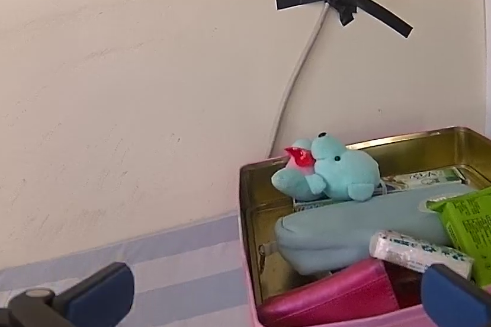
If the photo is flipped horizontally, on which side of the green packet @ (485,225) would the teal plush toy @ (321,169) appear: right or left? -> right
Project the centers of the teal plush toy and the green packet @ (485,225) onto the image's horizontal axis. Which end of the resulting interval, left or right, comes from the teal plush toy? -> left
